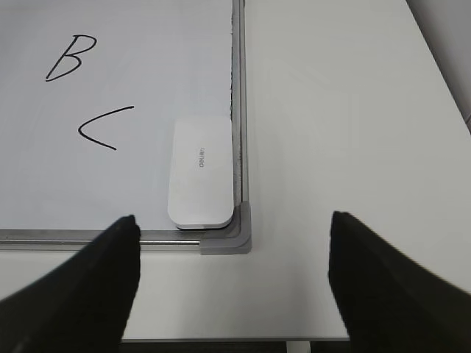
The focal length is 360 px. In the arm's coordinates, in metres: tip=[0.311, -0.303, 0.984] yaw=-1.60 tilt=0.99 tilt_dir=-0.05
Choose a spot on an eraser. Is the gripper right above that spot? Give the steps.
Eraser: at (200, 173)
Going straight down, the gripper lands at: (223, 331)
Error right in the picture ~ -0.022 m
Error up in the picture ~ 0.139 m
Picture right, in the arm's axes = (cos(yaw), sin(yaw)) = (cos(-1.60), sin(-1.60)) = (-0.029, -1.000)
Picture up, in the arm's axes = (-sin(yaw), cos(yaw)) = (1.000, -0.029)
Move = error right * picture right + error up * picture up = -0.022 * (-0.029, -1.000) + 0.139 * (1.000, -0.029) = (0.140, 0.018) m
New position = tip + move = (0.311, -0.303) + (0.140, 0.018) = (0.451, -0.285) m
Distance to move = sqrt(0.140**2 + 0.018**2) = 0.141 m
Lined up (within 0.02 m)? 0.141 >= 0.02, so no
